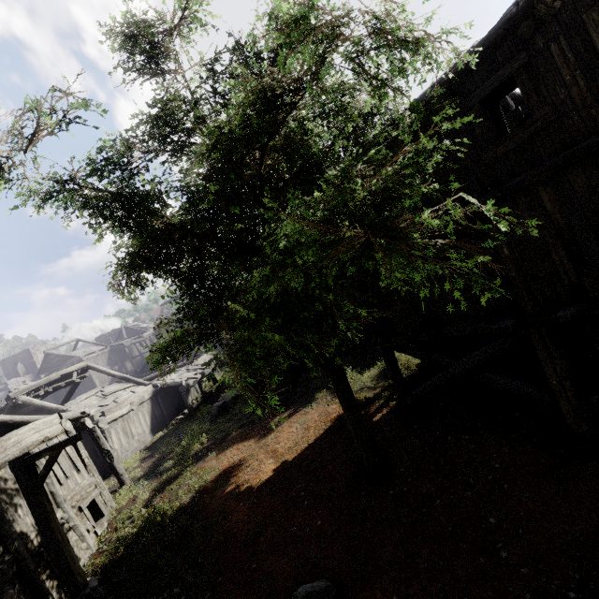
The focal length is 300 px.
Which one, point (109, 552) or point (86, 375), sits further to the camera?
point (86, 375)

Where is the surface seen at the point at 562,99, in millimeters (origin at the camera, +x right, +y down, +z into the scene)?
(4770, -3617, 5422)

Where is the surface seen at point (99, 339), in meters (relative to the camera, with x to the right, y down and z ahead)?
(-46.66, 9.29, 69.94)

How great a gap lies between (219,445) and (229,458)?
6.56 ft

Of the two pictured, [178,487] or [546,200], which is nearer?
[546,200]

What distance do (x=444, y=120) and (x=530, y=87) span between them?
5.45ft

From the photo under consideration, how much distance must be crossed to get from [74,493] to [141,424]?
9.00 m

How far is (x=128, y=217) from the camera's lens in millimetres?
5945

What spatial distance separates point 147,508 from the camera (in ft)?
39.5

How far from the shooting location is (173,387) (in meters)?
24.1

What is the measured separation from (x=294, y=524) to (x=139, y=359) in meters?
49.2

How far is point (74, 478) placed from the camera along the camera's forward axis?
11648mm

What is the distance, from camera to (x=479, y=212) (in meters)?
6.96

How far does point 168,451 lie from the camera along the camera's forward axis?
1670cm

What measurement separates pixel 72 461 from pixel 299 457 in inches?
357

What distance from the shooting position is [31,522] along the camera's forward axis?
9.05 metres

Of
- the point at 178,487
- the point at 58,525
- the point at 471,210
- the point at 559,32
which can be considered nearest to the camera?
the point at 471,210

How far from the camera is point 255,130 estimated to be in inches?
164

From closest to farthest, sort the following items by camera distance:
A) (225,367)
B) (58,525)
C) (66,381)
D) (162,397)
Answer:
(58,525), (66,381), (162,397), (225,367)

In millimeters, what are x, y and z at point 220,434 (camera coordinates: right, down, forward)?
(-4250, 7267, 16094)

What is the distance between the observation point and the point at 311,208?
161 inches

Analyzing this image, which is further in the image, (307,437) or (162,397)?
(162,397)

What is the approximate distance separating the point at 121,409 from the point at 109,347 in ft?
106
